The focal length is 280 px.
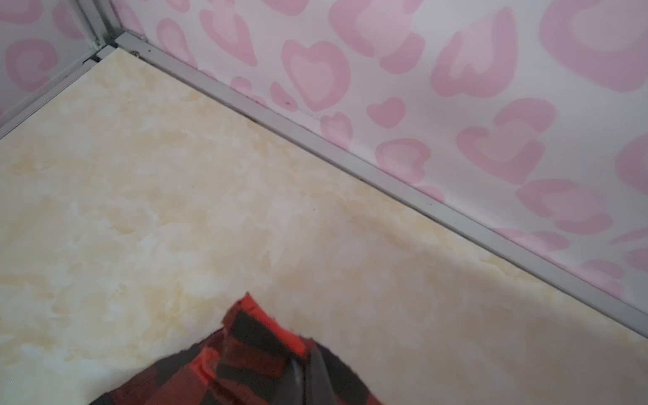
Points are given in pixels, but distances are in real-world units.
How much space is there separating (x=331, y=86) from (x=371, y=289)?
18.4 cm

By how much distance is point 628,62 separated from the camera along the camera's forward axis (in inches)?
7.04

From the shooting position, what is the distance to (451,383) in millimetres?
233

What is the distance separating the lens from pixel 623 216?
249mm

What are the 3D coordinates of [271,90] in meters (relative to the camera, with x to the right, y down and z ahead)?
(-0.062, -0.119, 0.319)

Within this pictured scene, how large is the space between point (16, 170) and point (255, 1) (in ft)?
0.862

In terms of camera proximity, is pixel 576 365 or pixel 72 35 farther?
pixel 72 35

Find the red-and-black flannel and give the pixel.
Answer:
(241, 389)

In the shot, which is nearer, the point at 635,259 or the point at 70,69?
the point at 635,259

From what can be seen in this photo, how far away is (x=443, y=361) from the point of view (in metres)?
0.239

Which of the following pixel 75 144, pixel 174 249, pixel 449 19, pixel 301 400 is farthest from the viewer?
pixel 75 144

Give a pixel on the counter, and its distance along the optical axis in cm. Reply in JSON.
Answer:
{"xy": [128, 216], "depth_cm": 23.9}

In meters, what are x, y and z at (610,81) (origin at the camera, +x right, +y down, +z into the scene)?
(0.174, -0.069, 0.189)

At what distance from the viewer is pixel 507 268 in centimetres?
28.7

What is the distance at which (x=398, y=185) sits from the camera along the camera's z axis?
314 mm

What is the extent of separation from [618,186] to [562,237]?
73 mm

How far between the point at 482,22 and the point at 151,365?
319mm

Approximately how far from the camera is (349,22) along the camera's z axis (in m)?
0.226

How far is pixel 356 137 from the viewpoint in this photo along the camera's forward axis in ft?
1.028
